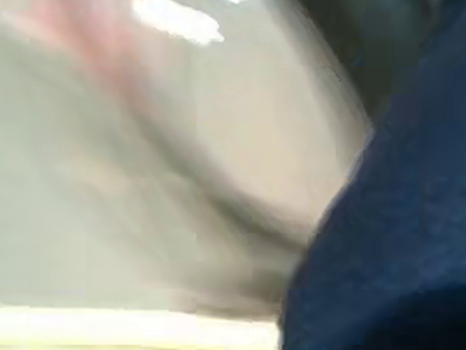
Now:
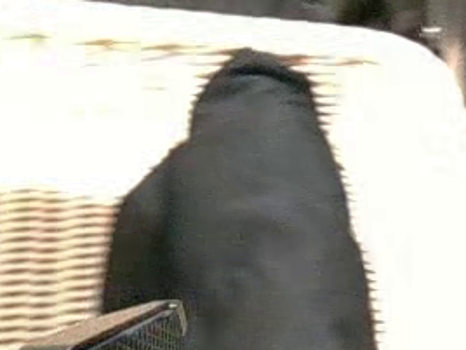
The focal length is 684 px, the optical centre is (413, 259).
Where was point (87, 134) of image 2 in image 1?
out of view
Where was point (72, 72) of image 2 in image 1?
out of view
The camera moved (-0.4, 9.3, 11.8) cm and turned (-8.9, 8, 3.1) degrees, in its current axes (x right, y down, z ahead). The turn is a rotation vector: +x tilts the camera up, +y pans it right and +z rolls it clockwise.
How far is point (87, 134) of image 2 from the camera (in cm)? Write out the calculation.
Same point in image 1: out of view, so can't triangulate
Depth by eye ~ 31.5 cm
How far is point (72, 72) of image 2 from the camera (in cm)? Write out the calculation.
Same point in image 1: out of view, so can't triangulate
Depth by eye ~ 30.0 cm
